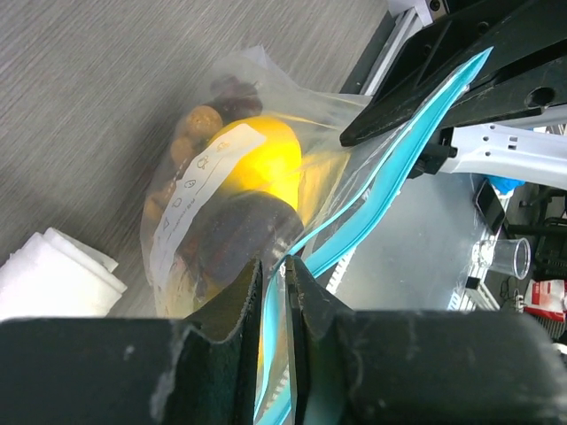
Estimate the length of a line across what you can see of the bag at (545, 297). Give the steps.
True span ~ 38.1 cm
Edge pixels: (544, 317), (546, 280)
Apparent span = sqrt((546 - 544)**2 + (317 - 280)**2) = 37 px
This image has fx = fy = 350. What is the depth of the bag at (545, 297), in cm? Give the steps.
Depth = focal length * true span / apparent span = 350 * 38.1 / 37 = 360.4 cm
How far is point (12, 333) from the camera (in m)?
0.032
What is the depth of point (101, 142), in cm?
32.2
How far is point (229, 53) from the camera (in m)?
0.401
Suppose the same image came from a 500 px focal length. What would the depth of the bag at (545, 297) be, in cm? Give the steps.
Depth = focal length * true span / apparent span = 500 * 38.1 / 37 = 514.9 cm
